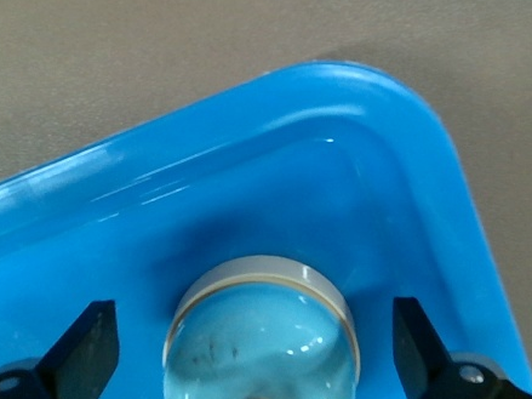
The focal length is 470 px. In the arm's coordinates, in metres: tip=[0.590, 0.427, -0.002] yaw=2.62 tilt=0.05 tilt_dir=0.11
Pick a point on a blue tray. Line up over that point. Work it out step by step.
Blue tray: at (321, 165)
Where the gripper would land: (254, 307)
Error right in the image ≈ 0.024 m
Error up in the image ≈ 0.051 m
Image right, in the arm's axes = (cos(yaw), sin(yaw)) = (cos(2.62), sin(2.62)) = (-0.867, 0.498)
Image up, in the arm's axes = (-sin(yaw), cos(yaw)) = (-0.498, -0.867)
Move = error right · image right + error up · image up = 0.024 · (-0.867, 0.498) + 0.051 · (-0.498, -0.867) = (-0.046, -0.032) m
New position = tip + move = (0.590, 0.427) + (-0.046, -0.032) = (0.544, 0.395) m
Length of the move = √((-0.046)² + (-0.032)²) = 0.056 m
Lined up before moving (within 0.02 m)? 0.056 ≥ 0.02, so no
